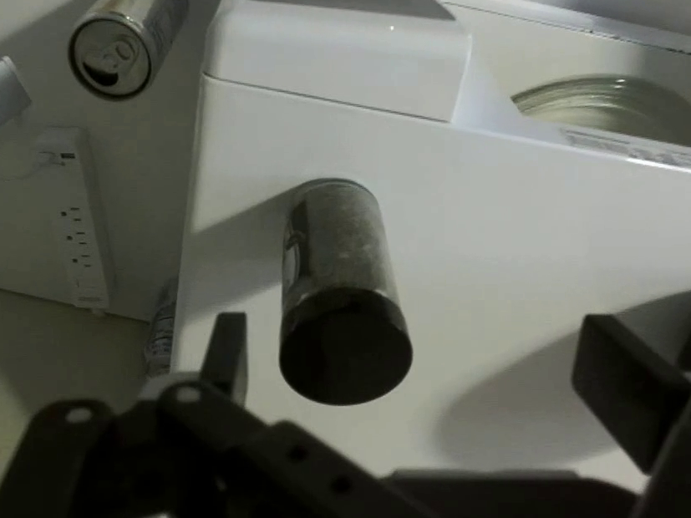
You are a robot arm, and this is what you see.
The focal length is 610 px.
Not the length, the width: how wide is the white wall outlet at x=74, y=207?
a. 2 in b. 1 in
a. 2 in
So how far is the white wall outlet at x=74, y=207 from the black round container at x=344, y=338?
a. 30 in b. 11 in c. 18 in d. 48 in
c. 18 in
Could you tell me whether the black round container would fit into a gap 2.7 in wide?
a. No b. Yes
b. Yes
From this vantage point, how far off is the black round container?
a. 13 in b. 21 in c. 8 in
c. 8 in
